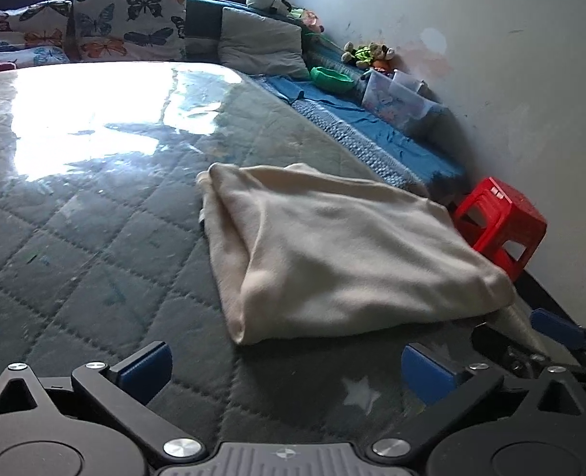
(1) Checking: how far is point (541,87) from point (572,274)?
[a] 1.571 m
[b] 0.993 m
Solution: b
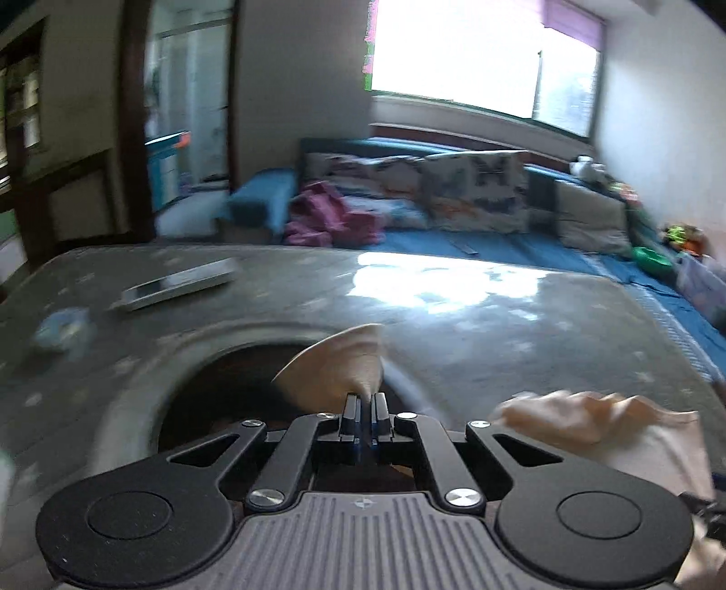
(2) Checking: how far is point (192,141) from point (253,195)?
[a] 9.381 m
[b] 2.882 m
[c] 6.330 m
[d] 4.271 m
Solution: b
